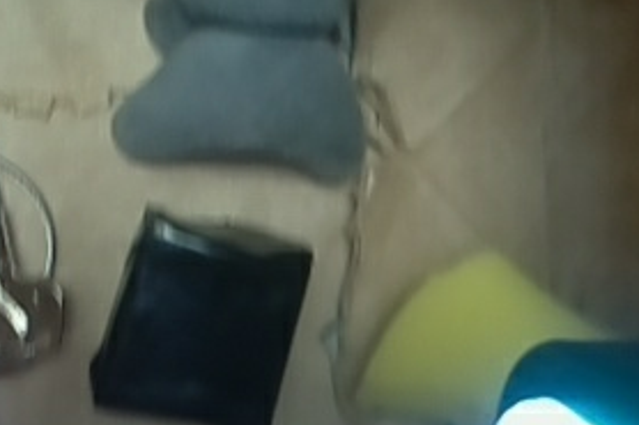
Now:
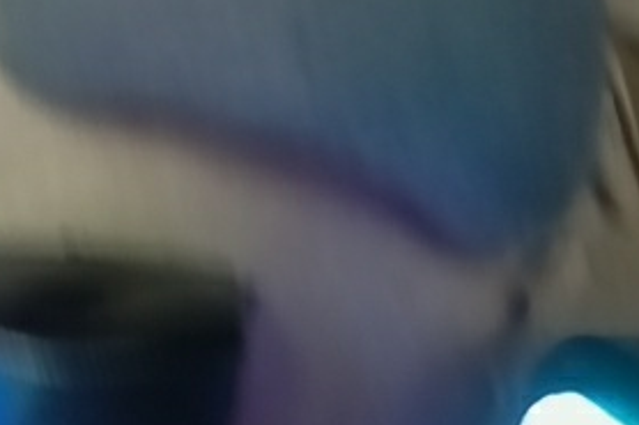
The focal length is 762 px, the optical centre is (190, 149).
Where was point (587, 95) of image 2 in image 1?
[348, 118]
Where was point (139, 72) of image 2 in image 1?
[197, 144]
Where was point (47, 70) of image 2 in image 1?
[154, 149]
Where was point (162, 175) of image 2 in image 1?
[197, 181]
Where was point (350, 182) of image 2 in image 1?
[275, 166]
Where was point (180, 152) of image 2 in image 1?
[202, 170]
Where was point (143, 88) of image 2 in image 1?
[198, 149]
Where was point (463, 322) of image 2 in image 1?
[334, 214]
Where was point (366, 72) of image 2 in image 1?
[274, 129]
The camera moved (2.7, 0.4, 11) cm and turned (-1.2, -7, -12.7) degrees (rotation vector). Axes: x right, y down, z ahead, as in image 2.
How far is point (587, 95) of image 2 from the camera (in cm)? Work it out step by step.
Match in image 1: (348, 118)
Lens distortion: too large to triangulate
Depth by eye ≈ 5.9 cm
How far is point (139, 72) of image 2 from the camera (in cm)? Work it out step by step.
Match in image 1: (197, 144)
Lens distortion: small
Without the rotation = (197, 144) rotated by (1.2, 7, 12.7) degrees = (293, 140)
Disparity in x = 293 − 139 = 154 px
Pixels from centre = 293 − 190 = 103 px
Depth = (focal length × move right − pixels from centre × move ahead) / disparity = (762 × 2.7 − 103 × 11) / 154 = (2057.4 − 1133) / 154 = 924.4 / 154 = 6.0 cm
